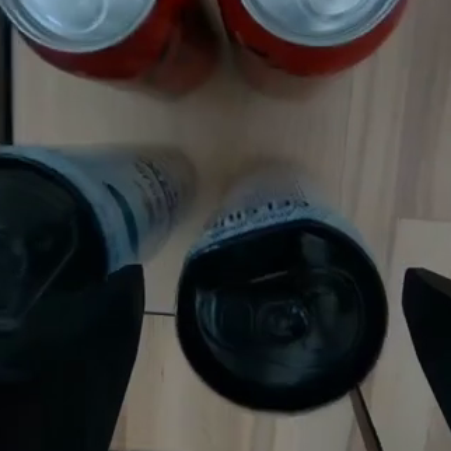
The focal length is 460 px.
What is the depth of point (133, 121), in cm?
26.6
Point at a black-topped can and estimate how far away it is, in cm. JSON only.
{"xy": [280, 294], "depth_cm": 11.5}
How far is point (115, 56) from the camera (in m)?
0.15
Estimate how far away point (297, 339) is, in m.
0.12
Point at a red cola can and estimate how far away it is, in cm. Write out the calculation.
Pixel: (313, 7)
Edges: (224, 25), (395, 25)
Size in the image = 395 - 224 = 171 px
Actual size ~ 5.4 cm
Distance = focal length * actual size / size in the image = 460 * 5.4 / 171 = 14.5 cm
